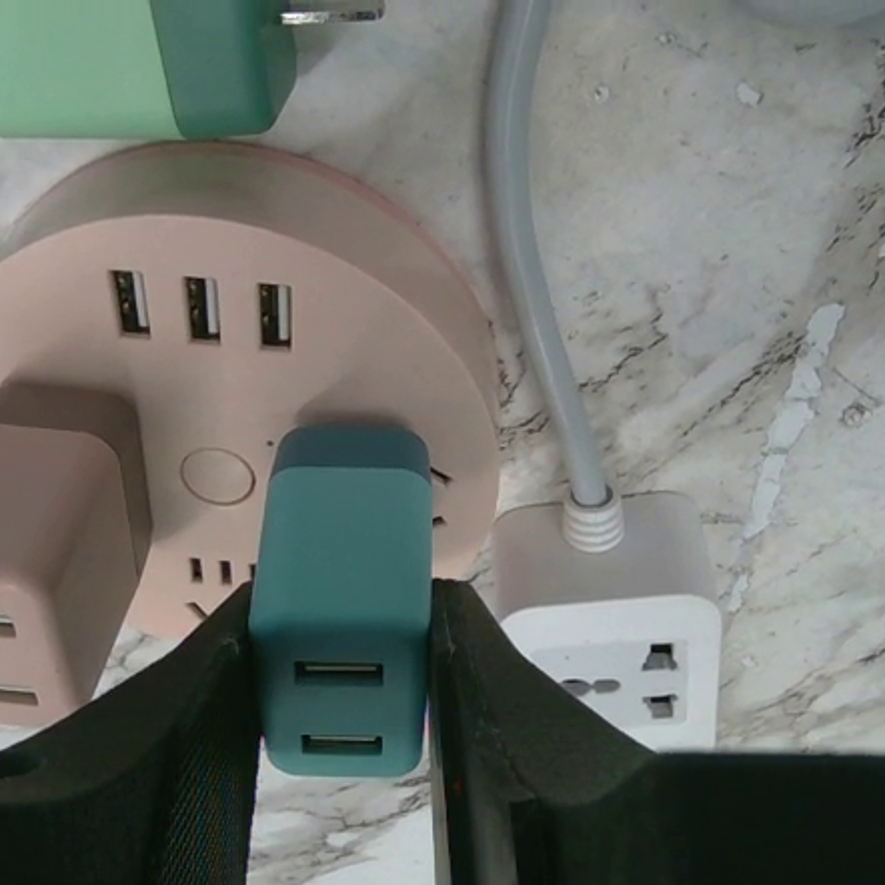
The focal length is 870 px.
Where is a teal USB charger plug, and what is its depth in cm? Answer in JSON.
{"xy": [343, 581], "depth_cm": 12.1}
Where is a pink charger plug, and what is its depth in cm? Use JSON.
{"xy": [17, 551], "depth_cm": 12.4}
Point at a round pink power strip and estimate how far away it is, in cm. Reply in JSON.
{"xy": [199, 341], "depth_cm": 14.4}
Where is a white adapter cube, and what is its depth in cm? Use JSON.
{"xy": [601, 611], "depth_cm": 18.4}
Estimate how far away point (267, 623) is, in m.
0.119
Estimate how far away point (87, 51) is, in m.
0.118
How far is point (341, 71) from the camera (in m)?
0.143
